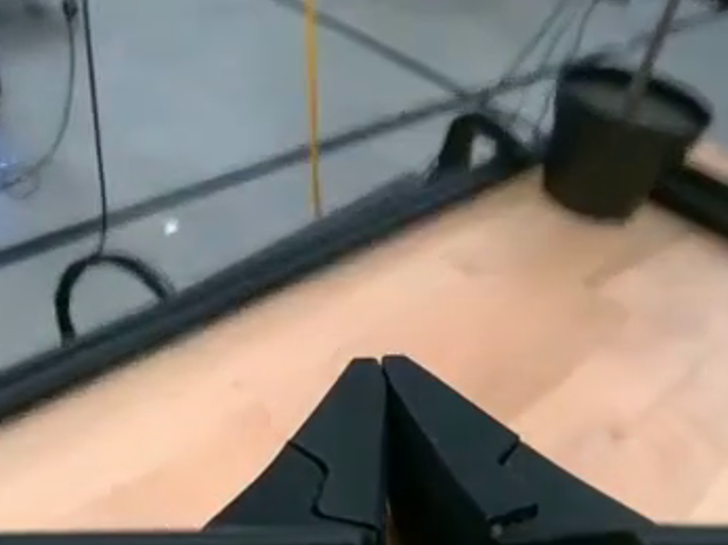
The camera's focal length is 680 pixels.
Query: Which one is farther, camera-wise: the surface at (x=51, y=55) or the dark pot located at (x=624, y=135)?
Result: surface at (x=51, y=55)
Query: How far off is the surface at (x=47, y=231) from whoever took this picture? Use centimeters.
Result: 174.8
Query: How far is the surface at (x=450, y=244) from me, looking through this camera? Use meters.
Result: 0.527
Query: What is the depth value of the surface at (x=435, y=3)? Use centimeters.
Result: 393.3
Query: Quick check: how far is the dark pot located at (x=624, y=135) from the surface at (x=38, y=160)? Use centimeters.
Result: 191.3
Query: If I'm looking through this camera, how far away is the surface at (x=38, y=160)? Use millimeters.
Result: 2004
